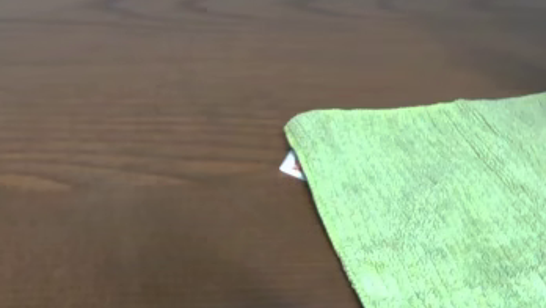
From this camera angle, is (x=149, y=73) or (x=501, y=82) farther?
(x=501, y=82)

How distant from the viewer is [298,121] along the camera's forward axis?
0.380 metres

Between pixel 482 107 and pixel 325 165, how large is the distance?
156mm

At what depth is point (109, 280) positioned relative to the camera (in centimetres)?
26.1

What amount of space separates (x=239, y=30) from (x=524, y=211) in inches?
10.96

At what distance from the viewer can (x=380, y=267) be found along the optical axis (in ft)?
0.957

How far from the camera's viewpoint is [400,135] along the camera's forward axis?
0.386m

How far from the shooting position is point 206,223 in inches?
11.77

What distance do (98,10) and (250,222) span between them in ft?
0.971

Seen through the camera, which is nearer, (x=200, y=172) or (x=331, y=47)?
(x=200, y=172)

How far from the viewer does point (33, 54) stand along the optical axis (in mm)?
412

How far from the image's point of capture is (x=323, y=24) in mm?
506

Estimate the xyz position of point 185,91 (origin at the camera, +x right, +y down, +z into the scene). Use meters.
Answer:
(-0.069, -0.048, 0.397)

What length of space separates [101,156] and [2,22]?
0.703ft

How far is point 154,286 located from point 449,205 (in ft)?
0.632

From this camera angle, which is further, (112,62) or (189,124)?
(112,62)

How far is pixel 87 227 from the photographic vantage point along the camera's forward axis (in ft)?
0.936

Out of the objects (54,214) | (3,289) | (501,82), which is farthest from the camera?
(501,82)

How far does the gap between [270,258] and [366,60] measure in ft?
0.785

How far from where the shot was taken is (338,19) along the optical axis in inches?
20.36

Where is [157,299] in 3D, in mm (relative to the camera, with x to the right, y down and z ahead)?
(-60, 75, 257)

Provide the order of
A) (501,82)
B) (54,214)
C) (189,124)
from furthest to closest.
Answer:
(501,82)
(189,124)
(54,214)

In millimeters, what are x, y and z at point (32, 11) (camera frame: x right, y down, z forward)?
(-230, -136, 464)
